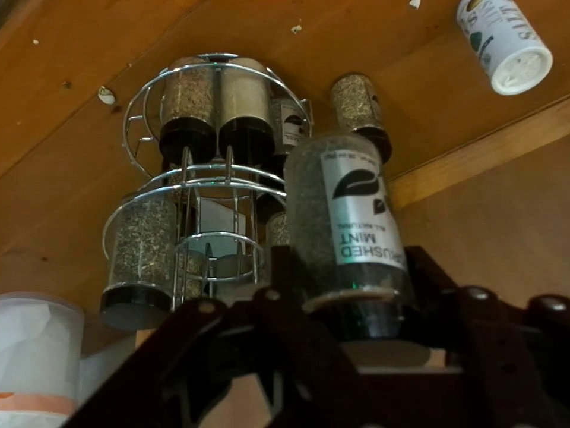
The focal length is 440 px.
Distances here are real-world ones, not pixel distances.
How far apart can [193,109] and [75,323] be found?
0.590 meters

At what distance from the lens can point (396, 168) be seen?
529 millimetres

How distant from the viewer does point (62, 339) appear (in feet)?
2.350

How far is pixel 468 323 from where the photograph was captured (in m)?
0.105

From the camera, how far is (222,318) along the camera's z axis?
0.114 meters

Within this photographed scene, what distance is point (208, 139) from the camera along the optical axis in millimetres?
322

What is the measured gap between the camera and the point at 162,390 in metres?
0.087

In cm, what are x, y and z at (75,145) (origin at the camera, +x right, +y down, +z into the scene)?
(-22.8, -7.4, 46.8)

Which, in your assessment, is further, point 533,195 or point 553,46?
point 533,195

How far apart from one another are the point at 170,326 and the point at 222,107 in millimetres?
261

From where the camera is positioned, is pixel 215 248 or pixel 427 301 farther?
pixel 215 248

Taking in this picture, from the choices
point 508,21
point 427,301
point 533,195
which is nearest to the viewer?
point 427,301

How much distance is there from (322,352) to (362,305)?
0.048 metres

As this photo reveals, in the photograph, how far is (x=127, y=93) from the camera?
0.416m

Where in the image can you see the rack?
(223, 169)

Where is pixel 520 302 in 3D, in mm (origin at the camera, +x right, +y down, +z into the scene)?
(216, 81, 408)

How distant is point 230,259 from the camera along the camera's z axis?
371 mm

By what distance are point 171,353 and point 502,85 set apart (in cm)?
32.8
